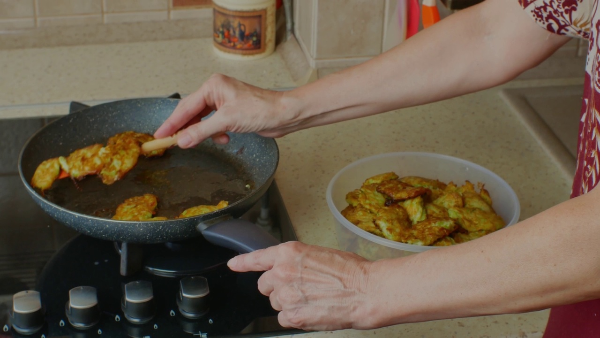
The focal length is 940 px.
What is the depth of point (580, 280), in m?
0.74
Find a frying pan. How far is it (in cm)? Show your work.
Position in the image: (155, 177)
Opposite edges: (20, 157), (261, 195)
Size in the image = sqrt((261 - 20)^2 + (195 - 157)^2) = 244 px
Physical size: about 27.4 cm
Depth = focal length * physical size / size in the image = 940 * 27.4 / 244 = 105.6 cm
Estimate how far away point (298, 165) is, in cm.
114.0
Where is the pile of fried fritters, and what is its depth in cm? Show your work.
Position in the image: (422, 211)
Opposite edges: (346, 201), (503, 220)
Size in the image = sqrt((503 - 346)^2 + (220 - 201)^2) = 158 px
Physical size: about 16.6 cm
Depth = focal length * physical size / size in the image = 940 * 16.6 / 158 = 98.8 cm
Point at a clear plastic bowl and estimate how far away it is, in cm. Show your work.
Position in the image: (409, 168)
Opposite edges: (330, 210), (501, 179)
Size in the image = sqrt((501 - 330)^2 + (210 - 179)^2) = 174 px
Physical size: about 19.4 cm
Depth = focal length * physical size / size in the image = 940 * 19.4 / 174 = 104.8 cm
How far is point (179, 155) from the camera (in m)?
1.11
